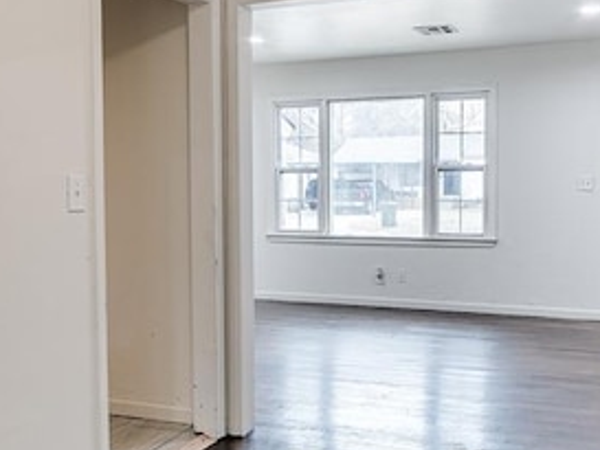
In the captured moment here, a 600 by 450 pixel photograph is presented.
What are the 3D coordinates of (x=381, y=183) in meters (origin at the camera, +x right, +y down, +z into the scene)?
(0.77, -0.40, 6.93)

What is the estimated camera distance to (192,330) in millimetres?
3479

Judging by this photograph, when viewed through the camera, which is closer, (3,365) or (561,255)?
(3,365)

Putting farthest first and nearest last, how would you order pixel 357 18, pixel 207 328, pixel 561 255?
pixel 561 255
pixel 357 18
pixel 207 328

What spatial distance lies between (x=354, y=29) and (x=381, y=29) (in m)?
0.20

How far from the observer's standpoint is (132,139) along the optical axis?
3563 mm

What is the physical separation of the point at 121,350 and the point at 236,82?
148cm

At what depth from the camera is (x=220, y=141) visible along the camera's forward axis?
11.0 feet

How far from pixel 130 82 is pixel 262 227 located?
3.93m

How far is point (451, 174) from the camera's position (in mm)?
6625

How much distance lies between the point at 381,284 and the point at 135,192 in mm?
3700

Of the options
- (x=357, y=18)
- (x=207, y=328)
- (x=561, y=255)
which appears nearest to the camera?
(x=207, y=328)

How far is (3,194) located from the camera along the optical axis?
2192 mm

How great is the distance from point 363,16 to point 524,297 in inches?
114

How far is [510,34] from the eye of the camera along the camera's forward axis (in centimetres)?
575

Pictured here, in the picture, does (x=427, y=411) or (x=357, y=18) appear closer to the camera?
(x=427, y=411)

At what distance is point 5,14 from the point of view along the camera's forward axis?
2183 millimetres

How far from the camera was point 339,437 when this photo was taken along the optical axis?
11.3 feet

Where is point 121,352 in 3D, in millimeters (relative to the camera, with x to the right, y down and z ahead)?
(-899, 640, 3742)

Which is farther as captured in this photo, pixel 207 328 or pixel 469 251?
pixel 469 251

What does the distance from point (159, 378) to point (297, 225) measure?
378 cm

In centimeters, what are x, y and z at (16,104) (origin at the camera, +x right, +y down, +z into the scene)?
(-86, -37, 222)

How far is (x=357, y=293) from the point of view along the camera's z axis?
7006 mm
